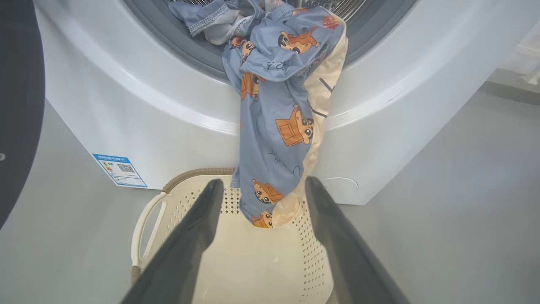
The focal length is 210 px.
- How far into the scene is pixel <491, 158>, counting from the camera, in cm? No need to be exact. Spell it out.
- Sixty-six centimetres.
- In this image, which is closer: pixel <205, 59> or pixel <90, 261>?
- Pixel <205, 59>.
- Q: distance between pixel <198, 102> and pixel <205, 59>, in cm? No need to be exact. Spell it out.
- Six centimetres.
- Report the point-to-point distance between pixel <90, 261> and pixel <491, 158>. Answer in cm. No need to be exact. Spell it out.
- One hundred eleven centimetres.
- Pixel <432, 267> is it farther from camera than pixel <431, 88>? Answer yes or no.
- Yes.
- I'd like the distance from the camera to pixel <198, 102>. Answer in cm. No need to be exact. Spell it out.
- Twenty-nine centimetres.
